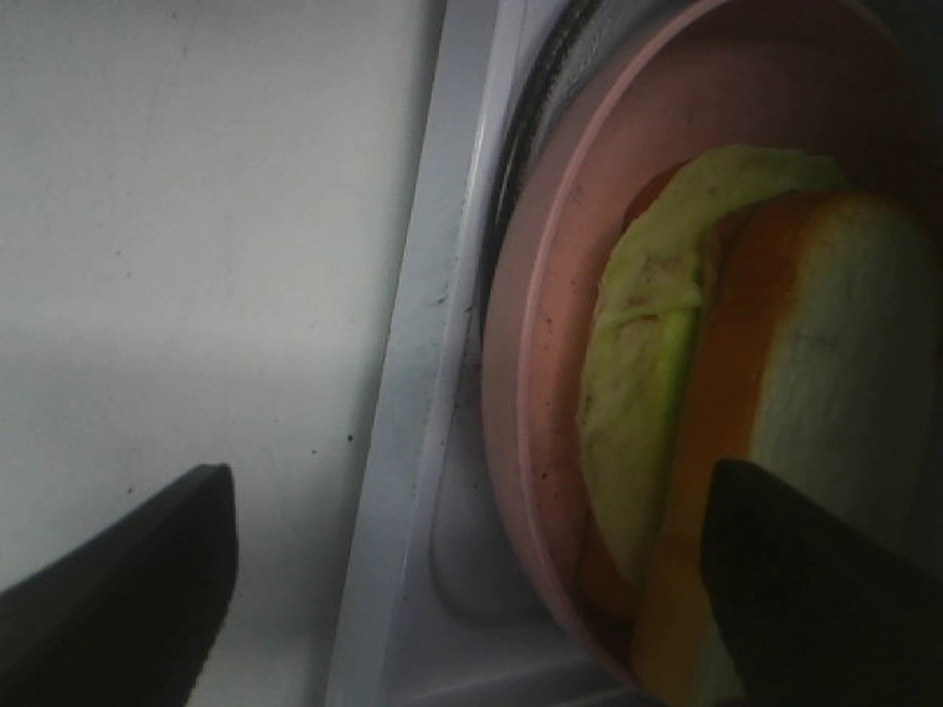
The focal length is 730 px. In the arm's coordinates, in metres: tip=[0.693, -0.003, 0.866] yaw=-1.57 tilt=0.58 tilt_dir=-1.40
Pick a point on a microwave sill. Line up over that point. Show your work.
Microwave sill: at (420, 442)
Going straight down, the gripper lands at: (244, 341)
Error right in the picture ≈ 0.030 m
Error up in the picture ≈ -0.020 m
Picture right, in the arm's axes = (cos(yaw), sin(yaw)) = (cos(-1.57), sin(-1.57)) = (0.001, -1.000)
Picture up, in the arm's axes = (-sin(yaw), cos(yaw)) = (1.000, 0.001)
Move = error right × picture right + error up × picture up = 0.030 × (0.001, -1.000) + (-0.020) × (1.000, 0.001) = (-0.020, -0.030) m
Target = tip + move = (0.693, -0.003) + (-0.020, -0.030) = (0.673, -0.033) m
Length of the move = √((-0.020)² + (-0.030)²) = 0.036 m
Already lined up (within 0.02 m)? 0.036 ≥ 0.02, so no
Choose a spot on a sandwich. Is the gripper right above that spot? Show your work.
Sandwich: at (766, 427)
Going straight down, the gripper lands at: (244, 341)
Error right in the picture ≈ 0.095 m
Error up in the picture ≈ -0.010 m
Picture right, in the arm's axes = (cos(yaw), sin(yaw)) = (cos(-1.57), sin(-1.57)) = (0.001, -1.000)
Picture up, in the arm's axes = (-sin(yaw), cos(yaw)) = (1.000, 0.001)
Move = error right × picture right + error up × picture up = 0.095 × (0.001, -1.000) + (-0.010) × (1.000, 0.001) = (-0.010, -0.095) m
Target = tip + move = (0.693, -0.003) + (-0.010, -0.095) = (0.683, -0.098) m
Length of the move = √((-0.010)² + (-0.095)²) = 0.096 m
Lined up (within 0.02 m)? 0.096 ≥ 0.02, so no
